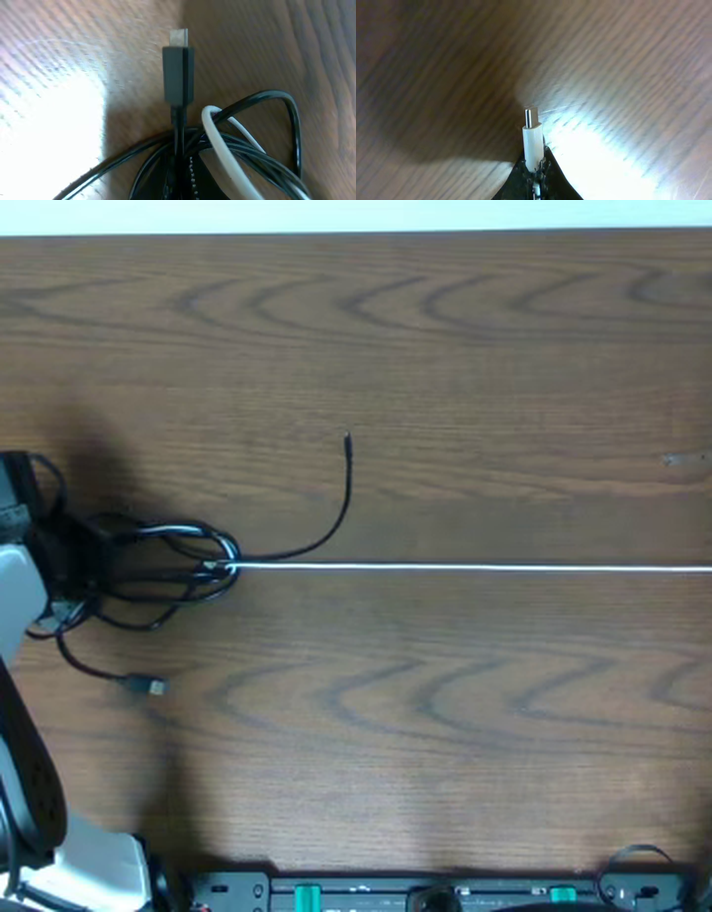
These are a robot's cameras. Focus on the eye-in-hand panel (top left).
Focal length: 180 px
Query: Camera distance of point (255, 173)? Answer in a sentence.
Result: The distance between the camera and point (255, 173) comes out to 11.1 centimetres.
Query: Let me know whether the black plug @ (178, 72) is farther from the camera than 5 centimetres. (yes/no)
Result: yes
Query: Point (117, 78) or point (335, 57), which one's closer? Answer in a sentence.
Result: Out of point (335, 57) and point (117, 78), closest to the camera is point (117, 78).
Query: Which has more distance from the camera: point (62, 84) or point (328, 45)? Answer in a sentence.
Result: Of point (328, 45) and point (62, 84), the more remote from the camera is point (328, 45).
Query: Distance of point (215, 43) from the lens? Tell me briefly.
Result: The depth at point (215, 43) is 9.2 centimetres.
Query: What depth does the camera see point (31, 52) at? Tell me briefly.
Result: Judging by eye, point (31, 52) is 7.5 centimetres from the camera.
